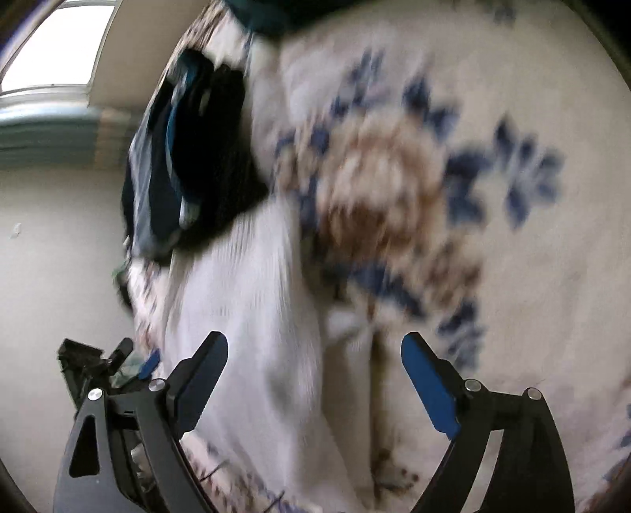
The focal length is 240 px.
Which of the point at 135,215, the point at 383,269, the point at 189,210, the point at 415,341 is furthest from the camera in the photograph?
the point at 135,215

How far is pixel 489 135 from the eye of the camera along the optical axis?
0.315ft

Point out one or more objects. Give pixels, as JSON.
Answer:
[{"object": "window", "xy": [59, 47]}, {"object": "cream wall", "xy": [51, 257]}]

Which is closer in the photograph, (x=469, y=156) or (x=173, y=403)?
(x=173, y=403)

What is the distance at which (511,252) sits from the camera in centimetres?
9.8

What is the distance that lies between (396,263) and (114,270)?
232.5 cm

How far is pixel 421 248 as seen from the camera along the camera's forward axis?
5.26 inches

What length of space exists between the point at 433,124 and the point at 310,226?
0.119 metres

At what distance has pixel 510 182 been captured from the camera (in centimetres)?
9.3

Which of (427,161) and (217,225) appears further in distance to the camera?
(217,225)

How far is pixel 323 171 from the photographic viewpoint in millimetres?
176

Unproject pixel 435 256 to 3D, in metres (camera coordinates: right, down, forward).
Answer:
(0.070, -0.006, 0.128)

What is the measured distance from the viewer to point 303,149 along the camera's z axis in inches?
7.35

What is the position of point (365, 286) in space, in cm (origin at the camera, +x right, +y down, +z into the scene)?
(3.5, 1.3, 16.2)

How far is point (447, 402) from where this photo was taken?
65 mm

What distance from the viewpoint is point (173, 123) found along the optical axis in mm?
187

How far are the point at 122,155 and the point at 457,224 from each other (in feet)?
6.036
